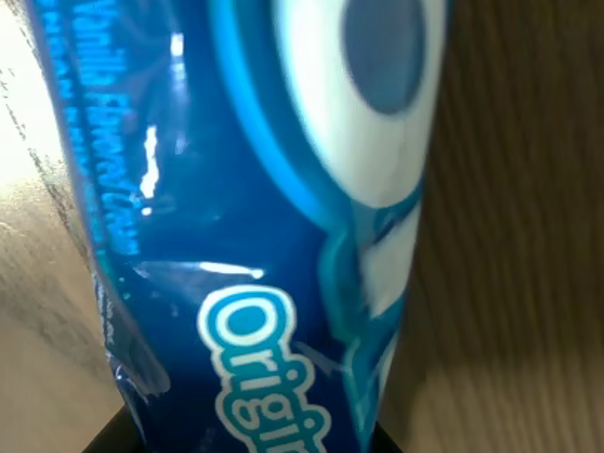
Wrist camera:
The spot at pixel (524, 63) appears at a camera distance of eight centimetres.
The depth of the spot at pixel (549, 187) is nine centimetres.
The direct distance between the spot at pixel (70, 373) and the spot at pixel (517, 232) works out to ten centimetres.
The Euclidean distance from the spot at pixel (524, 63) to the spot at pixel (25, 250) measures nine centimetres.
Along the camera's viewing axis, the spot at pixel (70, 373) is ten centimetres out.
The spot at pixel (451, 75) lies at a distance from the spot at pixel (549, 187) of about three centimetres.
